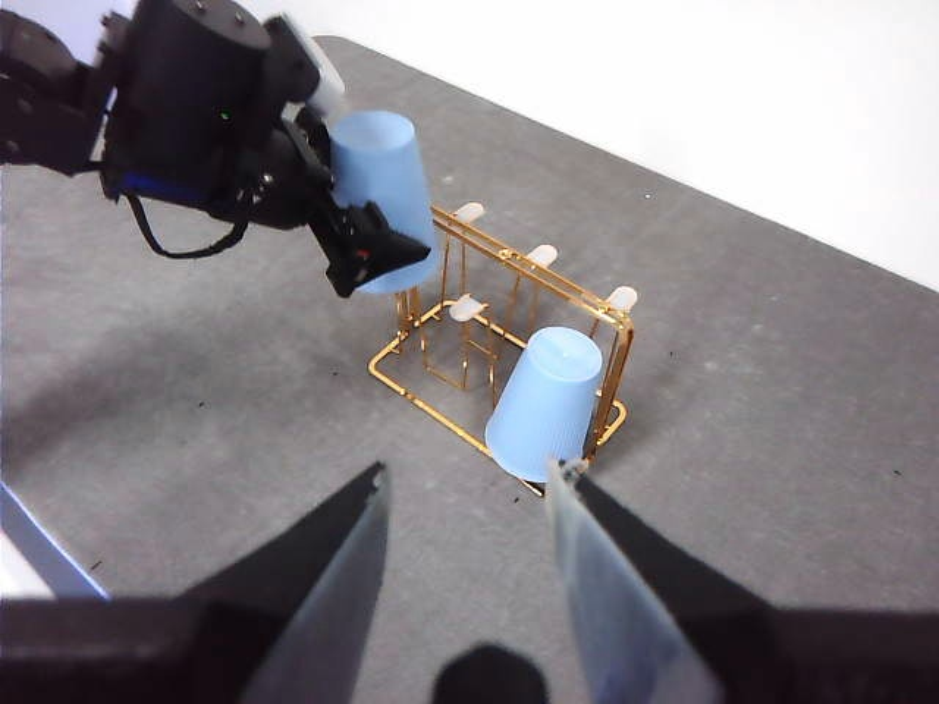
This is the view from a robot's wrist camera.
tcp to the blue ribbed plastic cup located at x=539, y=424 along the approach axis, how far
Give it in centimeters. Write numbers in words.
Thirty-two centimetres.
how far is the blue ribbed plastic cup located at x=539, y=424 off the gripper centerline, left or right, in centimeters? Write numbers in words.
Right four centimetres.
